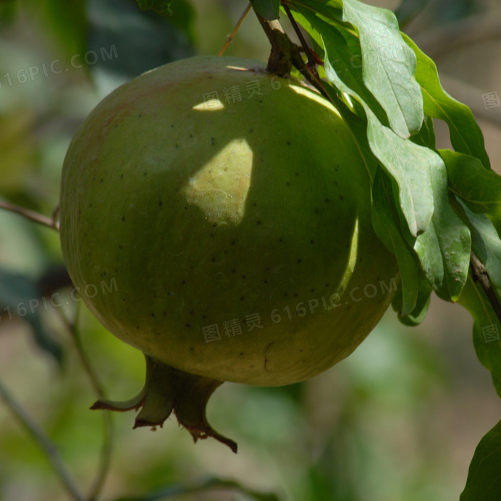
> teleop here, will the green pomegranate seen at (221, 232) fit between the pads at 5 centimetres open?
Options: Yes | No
No
